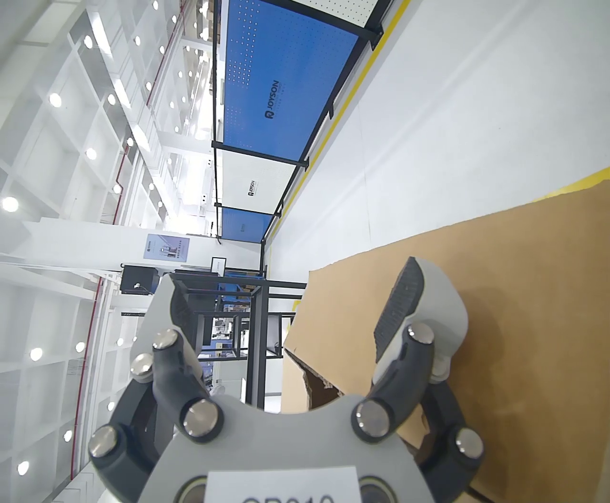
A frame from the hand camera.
* **which nearer pixel [257, 40] or pixel [105, 386]:** pixel [257, 40]
* **distance from camera to pixel [339, 91]:** 200 centimetres
* **pixel [89, 282] camera depth:** 458 centimetres
* **pixel [63, 306] distance from lens:** 406 centimetres
